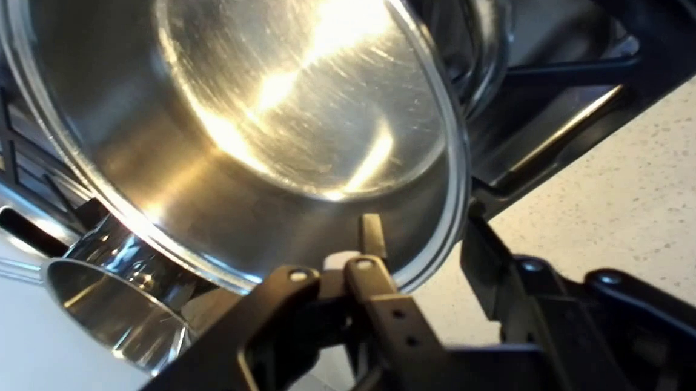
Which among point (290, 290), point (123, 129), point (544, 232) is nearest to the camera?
point (290, 290)

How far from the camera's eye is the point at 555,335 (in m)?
0.091

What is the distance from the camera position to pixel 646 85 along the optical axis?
20.8 cm

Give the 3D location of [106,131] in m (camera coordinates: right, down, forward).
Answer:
(-0.127, -0.034, 0.231)

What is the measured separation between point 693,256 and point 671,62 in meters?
0.166

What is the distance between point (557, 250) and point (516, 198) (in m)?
0.089

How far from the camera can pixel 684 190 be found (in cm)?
27.4

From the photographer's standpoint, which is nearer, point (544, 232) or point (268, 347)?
point (268, 347)

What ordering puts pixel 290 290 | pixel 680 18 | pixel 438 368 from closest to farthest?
pixel 438 368
pixel 290 290
pixel 680 18

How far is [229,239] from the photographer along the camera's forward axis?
0.834ft

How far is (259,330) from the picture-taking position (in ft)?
0.316

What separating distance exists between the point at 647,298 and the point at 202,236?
0.692 feet

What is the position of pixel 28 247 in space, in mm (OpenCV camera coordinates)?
(-391, 64, 536)

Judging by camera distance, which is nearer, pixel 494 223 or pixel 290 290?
pixel 290 290

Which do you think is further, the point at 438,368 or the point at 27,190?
the point at 27,190

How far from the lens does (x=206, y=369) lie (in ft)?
0.279

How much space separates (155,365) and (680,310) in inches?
16.24

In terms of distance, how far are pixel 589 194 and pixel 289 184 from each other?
20.0cm

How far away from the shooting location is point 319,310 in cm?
11.6

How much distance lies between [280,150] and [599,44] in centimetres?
17.1

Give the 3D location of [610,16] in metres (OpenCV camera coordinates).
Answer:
(0.120, -0.082, 0.206)

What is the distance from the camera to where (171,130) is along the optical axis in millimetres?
245

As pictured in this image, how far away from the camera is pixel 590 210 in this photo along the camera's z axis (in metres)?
0.308
